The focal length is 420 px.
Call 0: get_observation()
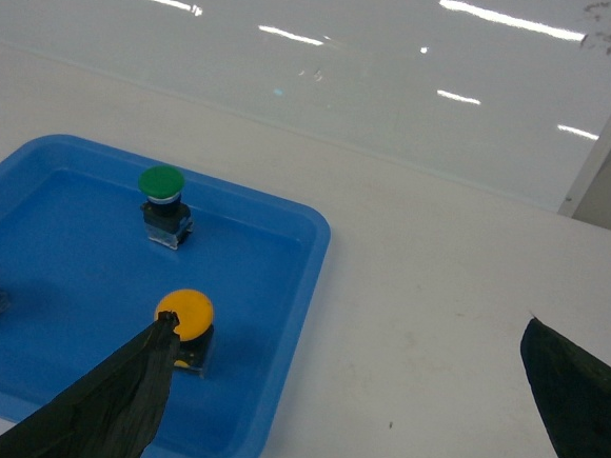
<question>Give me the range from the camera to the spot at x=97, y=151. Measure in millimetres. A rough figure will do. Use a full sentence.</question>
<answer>From the viewpoint of this photo, the spot at x=97, y=151 is 436 millimeters away.</answer>
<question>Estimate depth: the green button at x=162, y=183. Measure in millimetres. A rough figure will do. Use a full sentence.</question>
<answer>The green button at x=162, y=183 is at a depth of 355 millimeters.</answer>
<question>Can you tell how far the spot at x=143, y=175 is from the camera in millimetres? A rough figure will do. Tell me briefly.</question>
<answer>The spot at x=143, y=175 is at a depth of 358 millimeters.</answer>
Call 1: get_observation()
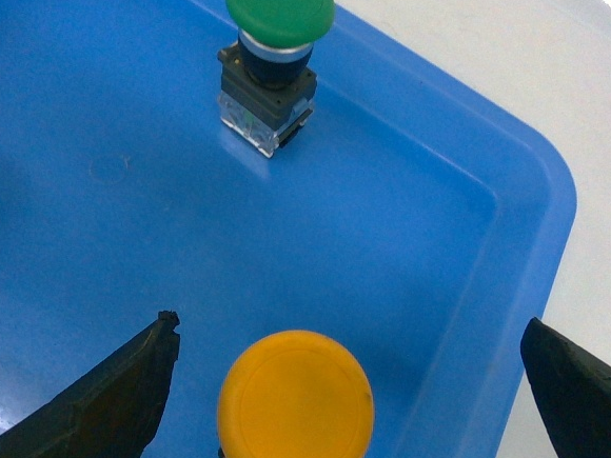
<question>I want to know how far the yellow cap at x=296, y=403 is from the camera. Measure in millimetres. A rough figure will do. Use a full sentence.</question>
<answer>The camera sees the yellow cap at x=296, y=403 at a depth of 98 millimeters.</answer>
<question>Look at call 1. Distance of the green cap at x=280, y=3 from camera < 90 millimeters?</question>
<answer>no</answer>
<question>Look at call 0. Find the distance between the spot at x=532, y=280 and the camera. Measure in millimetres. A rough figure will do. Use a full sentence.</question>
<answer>The distance between the camera and the spot at x=532, y=280 comes out to 449 millimeters.</answer>
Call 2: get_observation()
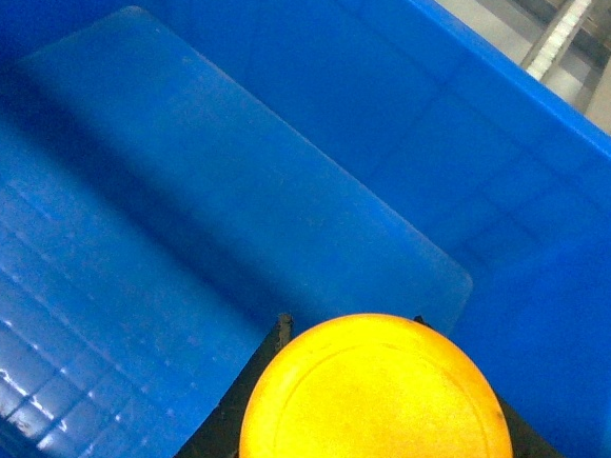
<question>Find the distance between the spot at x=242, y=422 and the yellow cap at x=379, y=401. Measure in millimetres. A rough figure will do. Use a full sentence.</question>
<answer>From the spot at x=242, y=422 to the yellow cap at x=379, y=401 it is 21 millimeters.</answer>
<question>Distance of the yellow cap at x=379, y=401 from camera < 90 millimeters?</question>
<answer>yes</answer>
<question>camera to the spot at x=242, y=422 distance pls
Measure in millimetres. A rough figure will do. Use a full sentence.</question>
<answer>The distance between the camera and the spot at x=242, y=422 comes out to 64 millimeters.</answer>
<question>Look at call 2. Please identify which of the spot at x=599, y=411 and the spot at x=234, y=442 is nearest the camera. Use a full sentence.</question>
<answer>Looking at the spot at x=599, y=411 and the spot at x=234, y=442, the camera sits closer to the spot at x=234, y=442.</answer>
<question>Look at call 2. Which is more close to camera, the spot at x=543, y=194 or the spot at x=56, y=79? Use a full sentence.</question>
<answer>Comparing the spot at x=543, y=194 and the spot at x=56, y=79, the smaller distance from the camera belongs to the spot at x=543, y=194.</answer>
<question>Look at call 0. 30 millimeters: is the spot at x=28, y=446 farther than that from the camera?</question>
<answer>yes</answer>
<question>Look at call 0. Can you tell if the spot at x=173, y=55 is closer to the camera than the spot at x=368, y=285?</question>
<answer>no</answer>
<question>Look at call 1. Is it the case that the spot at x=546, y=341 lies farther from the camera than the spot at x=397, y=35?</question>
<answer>no</answer>
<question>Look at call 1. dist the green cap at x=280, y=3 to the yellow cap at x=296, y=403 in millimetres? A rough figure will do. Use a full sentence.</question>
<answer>Measured in 3D, the distance from the green cap at x=280, y=3 to the yellow cap at x=296, y=403 is 126 millimeters.</answer>
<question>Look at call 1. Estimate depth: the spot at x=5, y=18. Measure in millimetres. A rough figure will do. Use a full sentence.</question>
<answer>The distance between the lens and the spot at x=5, y=18 is 210 millimeters.</answer>
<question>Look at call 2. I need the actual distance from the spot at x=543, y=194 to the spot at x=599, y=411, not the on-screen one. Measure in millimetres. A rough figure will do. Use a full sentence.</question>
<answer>distance from the spot at x=543, y=194 to the spot at x=599, y=411 is roughly 142 millimeters</answer>
